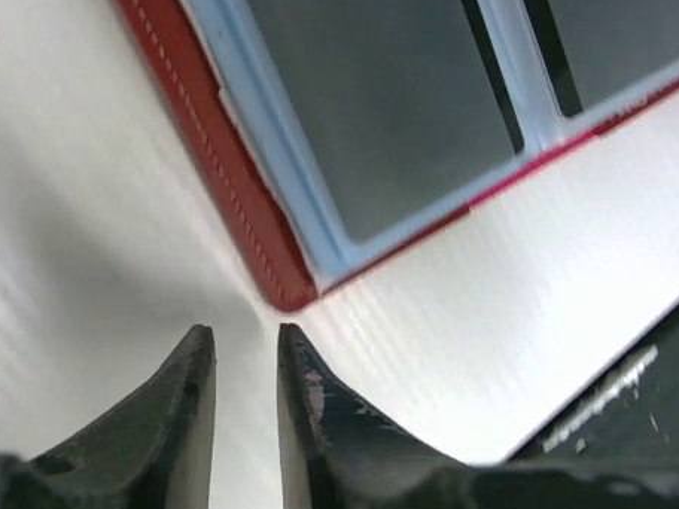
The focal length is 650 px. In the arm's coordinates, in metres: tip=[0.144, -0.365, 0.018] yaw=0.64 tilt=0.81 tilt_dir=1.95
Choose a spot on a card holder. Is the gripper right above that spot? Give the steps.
Card holder: pixel (416, 40)
Spot straight below the gripper: (232, 329)
Offset right in the picture: about 0.042 m
Offset up in the picture: about 0.070 m
Picture right, in the arm's axes = (cos(yaw), sin(yaw)) = (cos(0.64), sin(0.64)) = (0.802, 0.597)
Picture up, in the arm's axes = (-sin(yaw), cos(yaw)) = (-0.597, 0.802)
Move = offset right * picture right + offset up * picture up = 0.042 * (0.802, 0.597) + 0.070 * (-0.597, 0.802) = (-0.008, 0.081) m
New position = tip + move = (0.144, -0.365) + (-0.008, 0.081) = (0.136, -0.284) m
Length of the move = sqrt((-0.008)^2 + 0.081^2) = 0.081 m
Lined up (within 0.02 m)? 0.081 >= 0.02, so no
